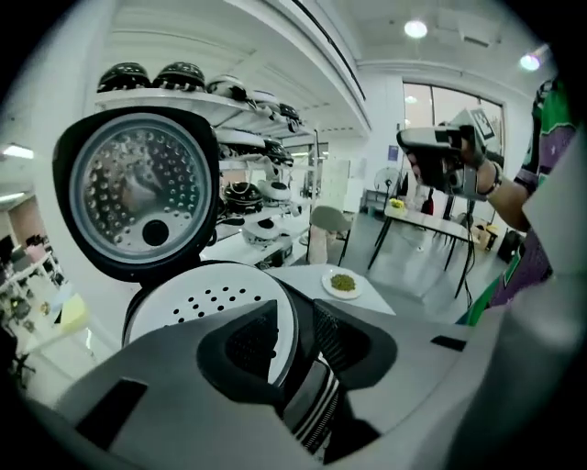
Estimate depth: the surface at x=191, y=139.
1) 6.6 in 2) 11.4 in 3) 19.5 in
1) 6.6 in
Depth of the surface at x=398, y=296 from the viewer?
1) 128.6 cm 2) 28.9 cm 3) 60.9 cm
1) 128.6 cm
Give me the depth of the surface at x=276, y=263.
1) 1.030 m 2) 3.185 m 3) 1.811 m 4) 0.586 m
3) 1.811 m
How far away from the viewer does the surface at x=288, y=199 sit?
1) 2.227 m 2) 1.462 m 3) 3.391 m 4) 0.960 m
2) 1.462 m
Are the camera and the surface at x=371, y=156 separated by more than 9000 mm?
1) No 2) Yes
1) No
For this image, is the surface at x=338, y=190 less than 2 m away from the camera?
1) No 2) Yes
1) No
